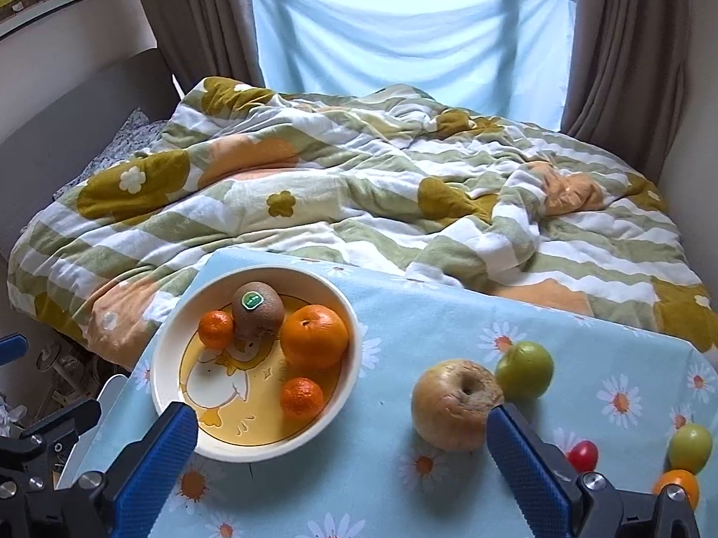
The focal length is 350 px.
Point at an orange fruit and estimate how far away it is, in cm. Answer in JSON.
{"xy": [314, 332], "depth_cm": 27.8}
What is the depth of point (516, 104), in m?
1.106
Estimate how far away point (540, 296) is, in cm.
51.5
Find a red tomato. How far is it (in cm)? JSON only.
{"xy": [582, 456], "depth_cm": 21.2}
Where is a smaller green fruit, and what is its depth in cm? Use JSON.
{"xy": [523, 373], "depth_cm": 24.6}
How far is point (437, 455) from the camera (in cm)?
25.7
